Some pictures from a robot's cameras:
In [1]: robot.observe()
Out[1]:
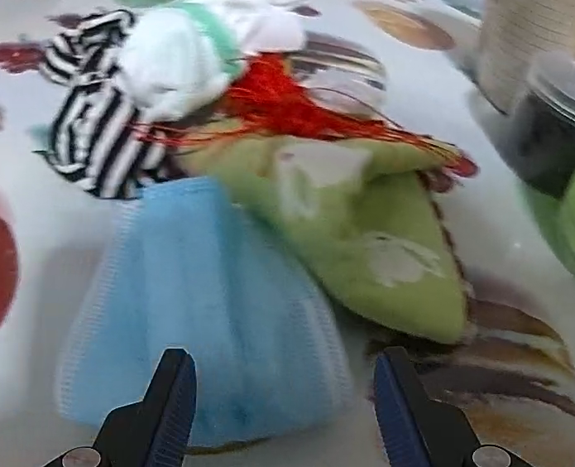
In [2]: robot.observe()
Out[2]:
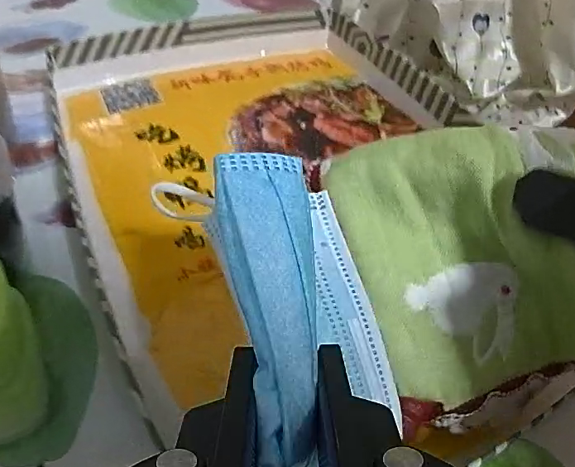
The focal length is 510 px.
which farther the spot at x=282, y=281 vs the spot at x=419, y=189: The spot at x=419, y=189.
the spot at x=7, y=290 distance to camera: 13.9 cm.
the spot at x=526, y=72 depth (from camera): 69.4 cm.
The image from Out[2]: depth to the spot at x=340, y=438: 8.7 cm.
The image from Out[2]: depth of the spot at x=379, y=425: 9.1 cm.
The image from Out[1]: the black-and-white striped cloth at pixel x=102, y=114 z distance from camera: 19.3 cm.
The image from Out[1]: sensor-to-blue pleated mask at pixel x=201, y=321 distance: 13.9 cm.
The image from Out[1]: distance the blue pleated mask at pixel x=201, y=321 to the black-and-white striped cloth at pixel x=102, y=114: 10.3 cm.
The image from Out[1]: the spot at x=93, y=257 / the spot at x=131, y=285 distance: 5.4 cm.
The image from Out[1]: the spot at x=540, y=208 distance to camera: 25.4 cm.
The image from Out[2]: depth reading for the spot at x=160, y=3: 46.0 cm.
